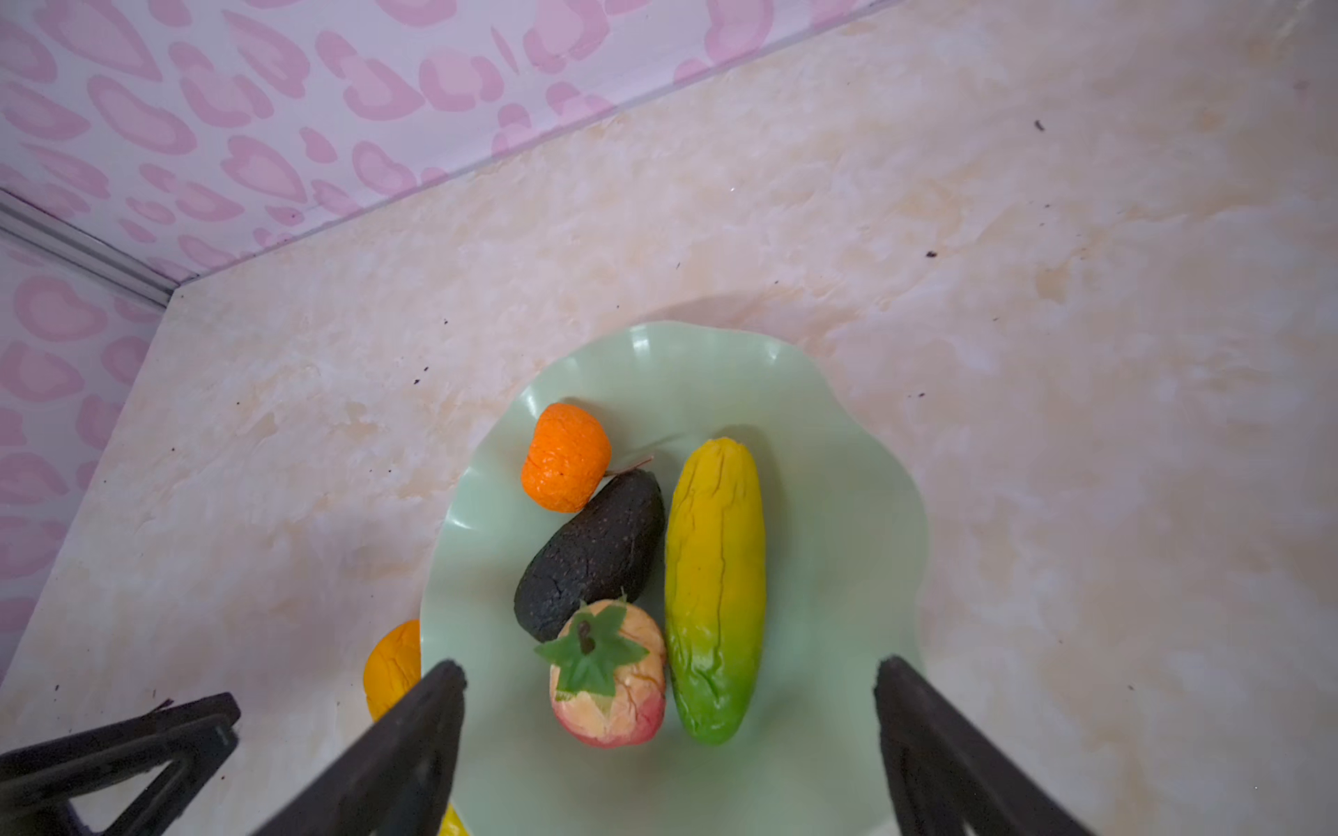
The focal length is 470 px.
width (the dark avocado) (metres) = 0.049
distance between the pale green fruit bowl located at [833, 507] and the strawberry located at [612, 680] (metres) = 0.113
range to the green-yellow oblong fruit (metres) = 0.196
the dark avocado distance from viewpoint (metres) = 0.219
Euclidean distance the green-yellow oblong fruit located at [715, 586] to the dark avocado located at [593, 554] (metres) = 0.059
